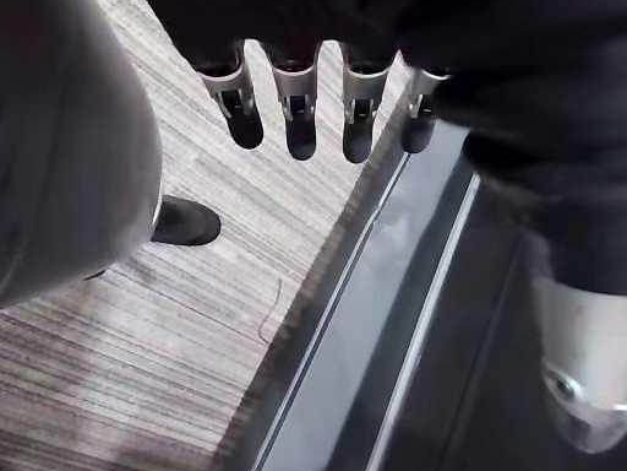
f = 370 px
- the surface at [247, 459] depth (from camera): 484 mm
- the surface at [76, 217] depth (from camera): 202 mm
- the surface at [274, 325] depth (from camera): 638 mm
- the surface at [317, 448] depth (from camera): 506 mm
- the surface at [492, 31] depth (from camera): 52 mm
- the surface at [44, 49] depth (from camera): 156 mm
